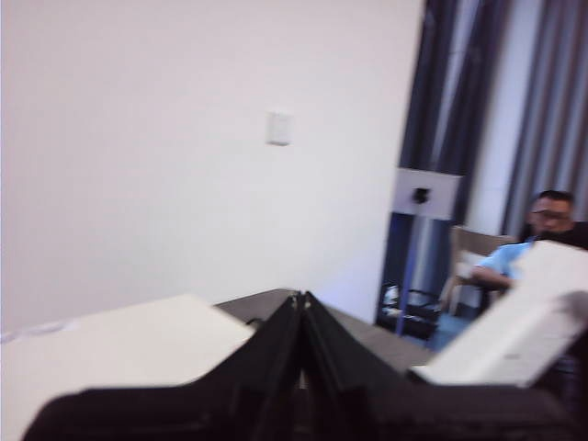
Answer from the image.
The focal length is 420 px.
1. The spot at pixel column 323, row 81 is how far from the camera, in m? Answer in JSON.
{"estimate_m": 1.32}
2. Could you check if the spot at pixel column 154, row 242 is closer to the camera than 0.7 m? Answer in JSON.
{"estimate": false}
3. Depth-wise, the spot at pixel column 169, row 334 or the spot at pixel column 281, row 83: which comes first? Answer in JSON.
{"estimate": "spot at pixel column 169, row 334"}
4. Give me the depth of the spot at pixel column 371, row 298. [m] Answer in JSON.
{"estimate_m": 1.95}
